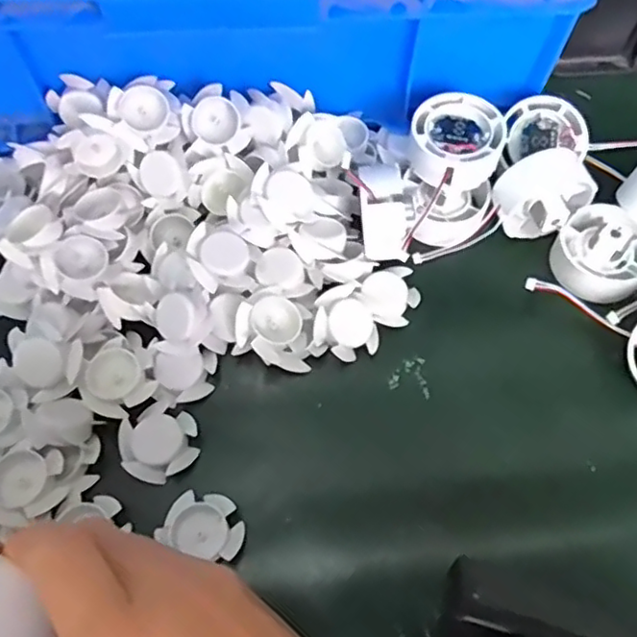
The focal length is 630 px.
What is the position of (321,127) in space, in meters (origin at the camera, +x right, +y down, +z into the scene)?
(0.002, -0.114, 0.377)

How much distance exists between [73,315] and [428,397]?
0.654 feet

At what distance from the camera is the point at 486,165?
0.366 meters

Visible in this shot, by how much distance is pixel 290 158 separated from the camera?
37.7 centimetres

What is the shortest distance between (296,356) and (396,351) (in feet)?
0.188

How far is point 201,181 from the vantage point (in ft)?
1.217

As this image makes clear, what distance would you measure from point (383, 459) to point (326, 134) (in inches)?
7.63

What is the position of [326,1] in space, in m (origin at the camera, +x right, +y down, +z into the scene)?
(0.004, -0.166, 0.330)

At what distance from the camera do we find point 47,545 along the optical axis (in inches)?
8.06

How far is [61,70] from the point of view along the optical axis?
36.9 centimetres

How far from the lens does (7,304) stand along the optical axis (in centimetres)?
36.7

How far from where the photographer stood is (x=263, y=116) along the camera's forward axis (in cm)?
37.5

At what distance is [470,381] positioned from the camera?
1.162 feet

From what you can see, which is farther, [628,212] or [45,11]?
[628,212]

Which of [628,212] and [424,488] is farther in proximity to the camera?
[628,212]

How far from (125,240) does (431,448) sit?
207mm

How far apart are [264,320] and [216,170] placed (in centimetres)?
9.6

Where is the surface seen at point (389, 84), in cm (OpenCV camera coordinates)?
(4.4, -14.5, 39.0)

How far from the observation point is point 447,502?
33.1 cm

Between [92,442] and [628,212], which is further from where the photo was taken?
[628,212]

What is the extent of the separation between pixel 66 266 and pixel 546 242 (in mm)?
284
